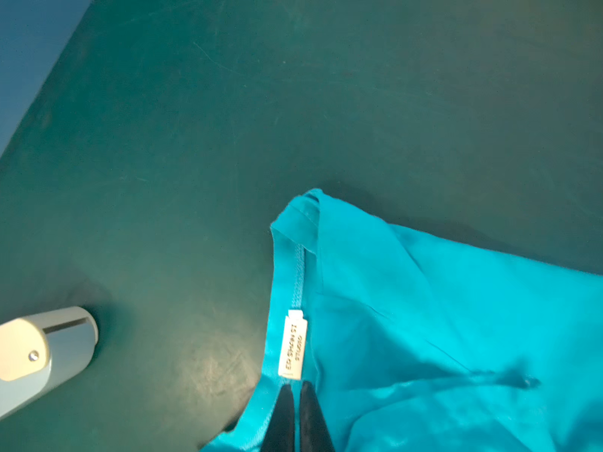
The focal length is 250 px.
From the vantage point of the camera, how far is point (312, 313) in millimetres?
168

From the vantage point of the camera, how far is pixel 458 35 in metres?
0.189

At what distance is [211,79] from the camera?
204 millimetres

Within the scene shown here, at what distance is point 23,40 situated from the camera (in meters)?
0.210

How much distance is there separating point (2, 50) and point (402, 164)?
1.068ft

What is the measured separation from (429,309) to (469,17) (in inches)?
7.75

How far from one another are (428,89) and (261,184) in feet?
0.450

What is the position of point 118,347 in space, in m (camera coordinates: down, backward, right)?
(0.087, -0.190, -0.141)

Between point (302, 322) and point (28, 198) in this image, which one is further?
point (28, 198)

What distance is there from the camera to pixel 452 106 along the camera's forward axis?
0.184 metres

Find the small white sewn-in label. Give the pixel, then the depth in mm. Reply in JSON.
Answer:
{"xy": [293, 343], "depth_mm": 171}

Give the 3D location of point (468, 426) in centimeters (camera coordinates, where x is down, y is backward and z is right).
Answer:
(11.1, -14.7, 9.9)

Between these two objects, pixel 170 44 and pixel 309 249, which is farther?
pixel 170 44

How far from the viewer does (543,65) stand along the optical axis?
0.181 meters

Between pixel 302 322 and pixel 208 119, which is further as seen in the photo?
pixel 208 119

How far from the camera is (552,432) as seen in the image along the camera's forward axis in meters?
0.146

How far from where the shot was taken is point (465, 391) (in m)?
0.151

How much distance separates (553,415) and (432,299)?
3.64 inches
